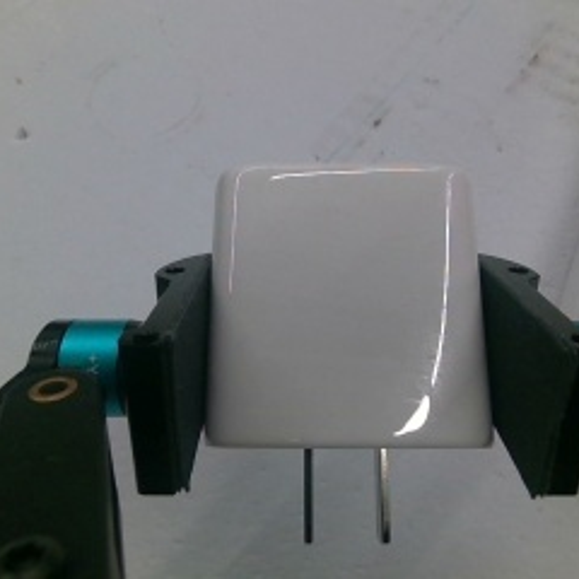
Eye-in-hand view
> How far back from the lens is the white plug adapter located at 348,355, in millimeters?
76
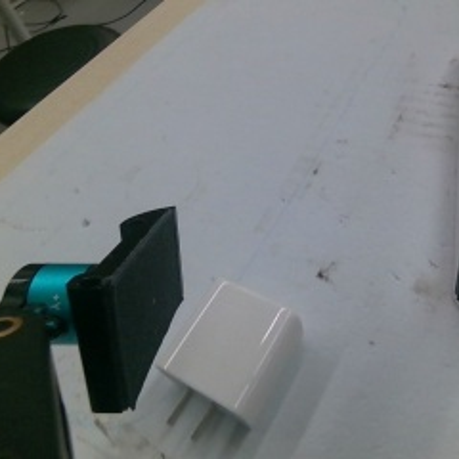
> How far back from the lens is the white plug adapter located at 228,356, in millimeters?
174
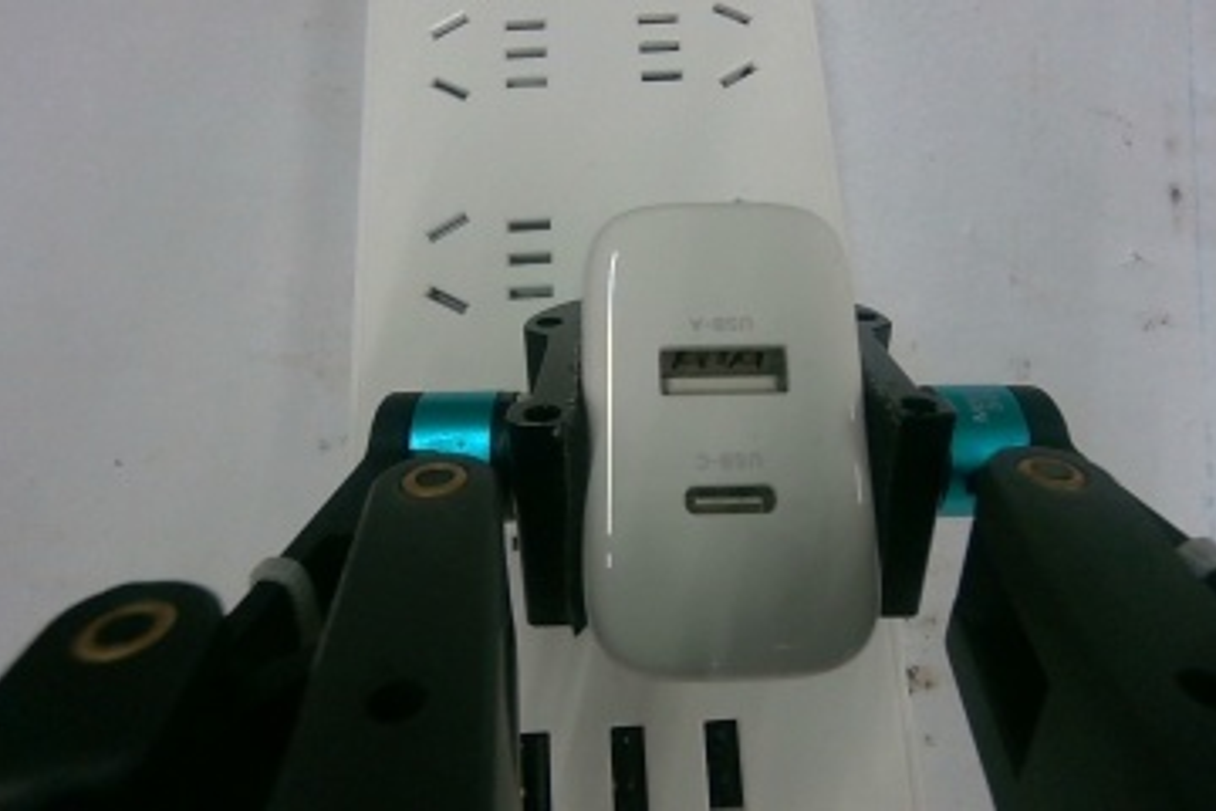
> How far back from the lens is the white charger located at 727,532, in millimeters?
78
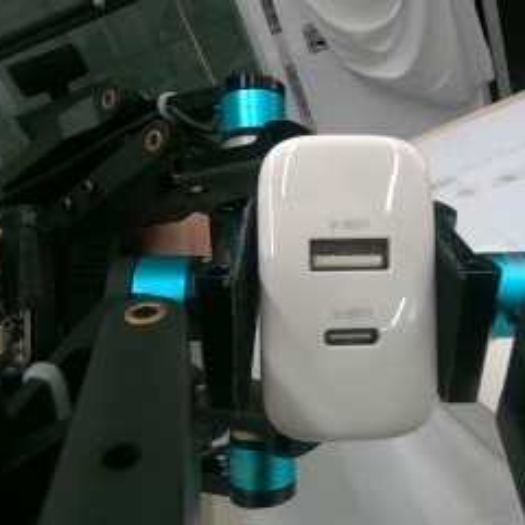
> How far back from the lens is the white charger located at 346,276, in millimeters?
86
